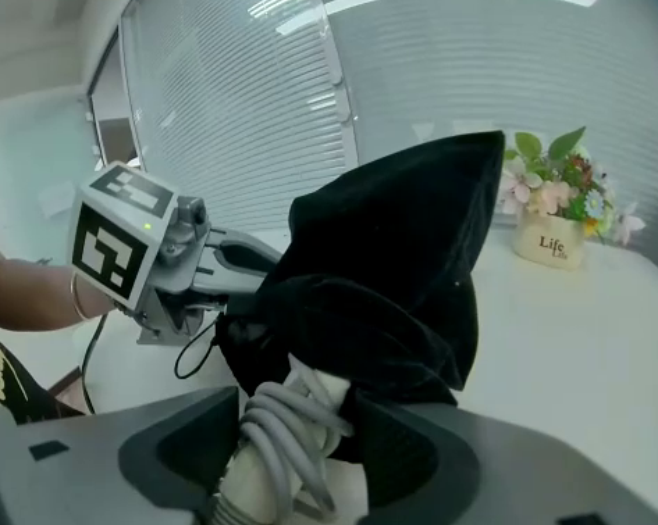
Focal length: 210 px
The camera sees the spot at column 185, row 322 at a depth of 14.7 cm.
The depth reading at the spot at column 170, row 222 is 13.3 cm.
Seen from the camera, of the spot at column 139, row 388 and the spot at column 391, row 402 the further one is the spot at column 139, row 388.
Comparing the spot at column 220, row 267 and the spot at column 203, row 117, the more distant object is the spot at column 203, row 117.
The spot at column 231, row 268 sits 15.5 cm from the camera.
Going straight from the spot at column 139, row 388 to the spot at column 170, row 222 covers 17.0 cm.
